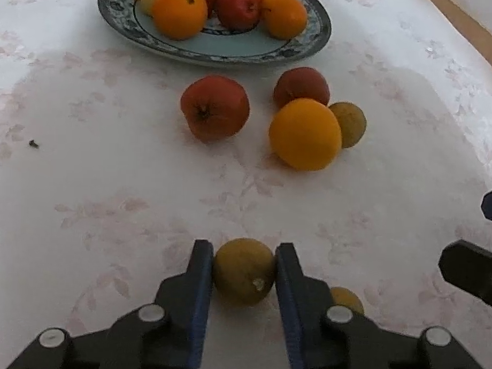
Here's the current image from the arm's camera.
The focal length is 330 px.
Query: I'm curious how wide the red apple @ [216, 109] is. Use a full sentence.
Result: To fit around the red apple @ [216, 109], the fingers should spread 3.0 centimeters.
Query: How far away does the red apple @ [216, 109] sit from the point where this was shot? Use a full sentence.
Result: Looking through the camera, the red apple @ [216, 109] is about 14.4 centimeters away.
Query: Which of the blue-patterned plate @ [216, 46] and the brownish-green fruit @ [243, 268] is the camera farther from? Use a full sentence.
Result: Given the blue-patterned plate @ [216, 46] and the brownish-green fruit @ [243, 268], the farther one from the lens is the blue-patterned plate.
